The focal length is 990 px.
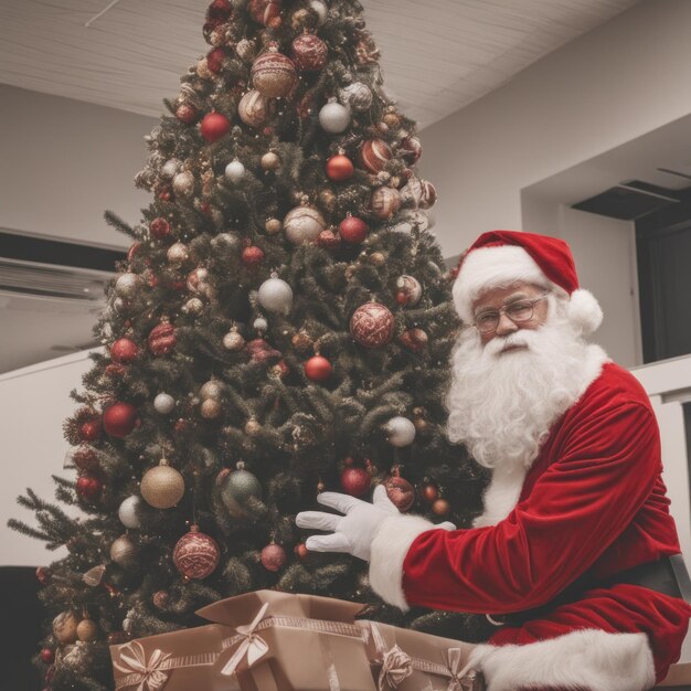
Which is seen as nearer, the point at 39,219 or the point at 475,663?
the point at 475,663

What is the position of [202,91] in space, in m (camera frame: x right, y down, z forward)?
(-0.39, -0.70, 2.71)

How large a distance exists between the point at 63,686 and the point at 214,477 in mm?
712

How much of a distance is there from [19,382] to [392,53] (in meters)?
2.22

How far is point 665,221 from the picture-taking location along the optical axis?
4.42 metres

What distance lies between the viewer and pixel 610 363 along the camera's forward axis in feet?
7.16

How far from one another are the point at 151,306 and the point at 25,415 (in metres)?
2.21

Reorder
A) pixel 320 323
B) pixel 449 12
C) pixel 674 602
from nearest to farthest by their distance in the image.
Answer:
1. pixel 674 602
2. pixel 320 323
3. pixel 449 12

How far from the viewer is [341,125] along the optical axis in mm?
2447

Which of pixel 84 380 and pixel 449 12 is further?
pixel 449 12

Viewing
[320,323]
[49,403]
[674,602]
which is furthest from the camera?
[49,403]

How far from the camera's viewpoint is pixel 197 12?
3.76 meters

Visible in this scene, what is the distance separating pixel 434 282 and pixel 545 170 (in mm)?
1693

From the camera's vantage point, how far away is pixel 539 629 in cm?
200

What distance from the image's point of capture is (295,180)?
2.43 metres

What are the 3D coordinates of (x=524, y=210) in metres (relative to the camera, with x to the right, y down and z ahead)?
(0.76, -0.57, 4.21)

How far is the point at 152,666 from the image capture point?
6.70 feet

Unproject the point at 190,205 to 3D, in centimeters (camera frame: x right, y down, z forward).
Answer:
(-40, -36, 258)

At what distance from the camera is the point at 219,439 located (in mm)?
2344

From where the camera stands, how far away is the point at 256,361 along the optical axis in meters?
2.29

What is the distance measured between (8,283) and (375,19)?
2.00 m

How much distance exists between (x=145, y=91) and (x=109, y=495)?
2427mm

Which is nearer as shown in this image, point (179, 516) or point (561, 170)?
point (179, 516)
